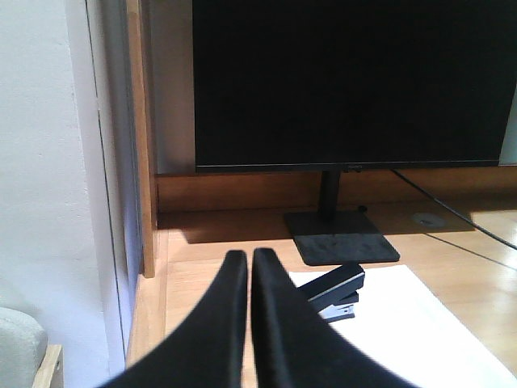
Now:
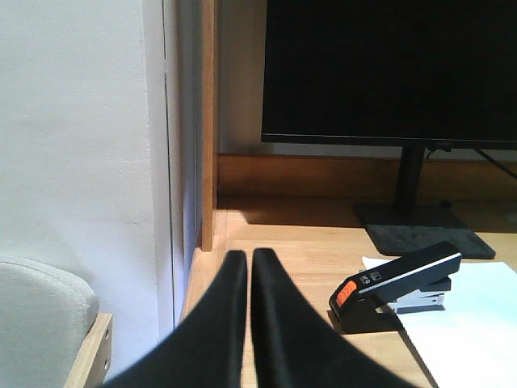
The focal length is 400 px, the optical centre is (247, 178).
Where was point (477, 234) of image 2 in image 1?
[386, 237]
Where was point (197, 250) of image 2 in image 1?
[140, 277]
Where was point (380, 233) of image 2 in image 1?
[306, 243]
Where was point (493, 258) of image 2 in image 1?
[398, 260]
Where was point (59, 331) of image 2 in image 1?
[11, 368]
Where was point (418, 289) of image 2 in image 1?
[332, 304]
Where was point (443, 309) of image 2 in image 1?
[354, 316]
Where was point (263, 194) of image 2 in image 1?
[202, 209]
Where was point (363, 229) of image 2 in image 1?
[292, 240]
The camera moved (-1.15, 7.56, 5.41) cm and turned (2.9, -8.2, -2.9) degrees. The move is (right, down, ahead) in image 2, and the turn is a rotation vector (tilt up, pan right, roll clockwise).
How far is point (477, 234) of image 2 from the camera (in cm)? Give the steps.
In image 1: (386, 237)
Lens distortion: small
With the camera's turn undone = (386, 237) rotated by (-2.9, 8.2, 2.9) degrees = (452, 271)
Parallax in y = 271 - 234 = 37 px
Pixels from centre = 271 - 178 = 93 px
Depth = (focal length × move down - pixels from centre × move ahead) / parallax = (400 × 7.56 - 93 × 5.41) / 37 = (3024 - 503.13) / 37 = 2520.87 / 37 = 68.1 cm
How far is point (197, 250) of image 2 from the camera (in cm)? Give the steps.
In image 1: (140, 277)
Lens distortion: small
With the camera's turn undone = (140, 277) rotated by (-2.9, 8.2, 2.9) degrees = (193, 292)
Parallax in y = 292 - 250 = 42 px
Pixels from centre = 292 - 178 = 114 px
Depth = (focal length × move down - pixels from centre × move ahead) / parallax = (400 × 7.56 - 114 × 5.41) / 42 = (3024 - 616.74) / 42 = 2407.26 / 42 = 57.3 cm
